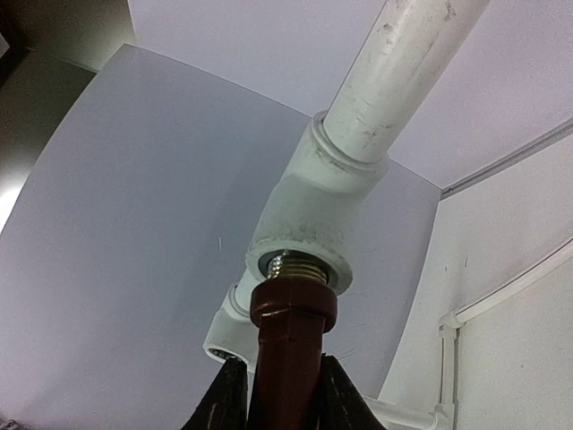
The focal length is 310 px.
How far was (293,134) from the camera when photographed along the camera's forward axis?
0.730m

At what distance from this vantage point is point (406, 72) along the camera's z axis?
7.7 cm

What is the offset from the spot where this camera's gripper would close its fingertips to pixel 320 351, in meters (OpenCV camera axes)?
(0.009, -0.012, -0.011)

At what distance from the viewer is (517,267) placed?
392 millimetres

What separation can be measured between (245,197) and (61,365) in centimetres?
57.1

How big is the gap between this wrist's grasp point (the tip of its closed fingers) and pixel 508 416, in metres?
0.407

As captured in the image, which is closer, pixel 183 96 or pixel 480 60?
pixel 480 60

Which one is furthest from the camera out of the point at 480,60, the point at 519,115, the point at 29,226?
the point at 29,226

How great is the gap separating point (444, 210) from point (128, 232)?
739 mm

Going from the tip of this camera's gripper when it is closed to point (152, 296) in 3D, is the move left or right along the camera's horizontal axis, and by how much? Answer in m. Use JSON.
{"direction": "left", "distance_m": 0.263}

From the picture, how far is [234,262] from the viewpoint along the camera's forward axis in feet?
2.071

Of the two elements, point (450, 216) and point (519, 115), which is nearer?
point (519, 115)

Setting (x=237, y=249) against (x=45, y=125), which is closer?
(x=237, y=249)

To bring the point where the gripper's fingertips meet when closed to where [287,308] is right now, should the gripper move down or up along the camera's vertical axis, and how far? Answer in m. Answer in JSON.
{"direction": "up", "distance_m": 0.024}

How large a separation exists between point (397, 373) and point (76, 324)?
2.275ft

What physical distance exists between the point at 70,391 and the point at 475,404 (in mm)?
776

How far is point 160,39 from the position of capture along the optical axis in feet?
2.222

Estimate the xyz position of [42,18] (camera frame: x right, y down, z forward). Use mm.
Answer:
(-924, -768, 776)

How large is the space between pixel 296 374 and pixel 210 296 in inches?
22.17

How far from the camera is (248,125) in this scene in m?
0.714

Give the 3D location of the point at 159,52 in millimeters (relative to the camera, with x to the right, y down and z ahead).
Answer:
(-331, -450, 725)

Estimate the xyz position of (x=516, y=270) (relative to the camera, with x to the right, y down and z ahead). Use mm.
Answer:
(380, 87, 392)

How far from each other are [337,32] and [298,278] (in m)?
0.530

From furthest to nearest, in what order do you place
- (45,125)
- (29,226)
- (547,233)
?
(45,125) → (29,226) → (547,233)

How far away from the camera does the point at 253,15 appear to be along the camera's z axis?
513 millimetres

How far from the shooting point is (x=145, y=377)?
0.538 meters

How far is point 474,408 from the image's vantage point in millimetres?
332
